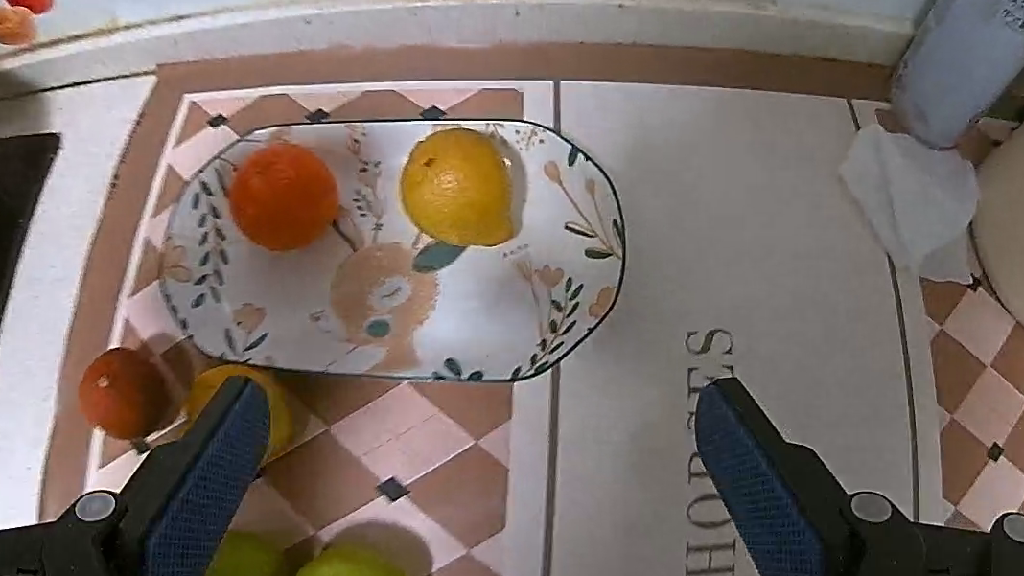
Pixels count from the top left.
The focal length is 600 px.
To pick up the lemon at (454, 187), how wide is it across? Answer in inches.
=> Maybe 2.3 in.
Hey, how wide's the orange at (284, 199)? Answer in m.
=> The orange at (284, 199): about 0.062 m.
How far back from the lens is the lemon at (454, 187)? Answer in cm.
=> Approximately 30.3 cm.
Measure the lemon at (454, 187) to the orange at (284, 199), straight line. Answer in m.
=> About 0.097 m.
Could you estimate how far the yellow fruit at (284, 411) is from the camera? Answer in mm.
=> I'd estimate 293 mm.
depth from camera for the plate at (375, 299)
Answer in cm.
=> The camera is 33.6 cm from the plate at (375, 299).
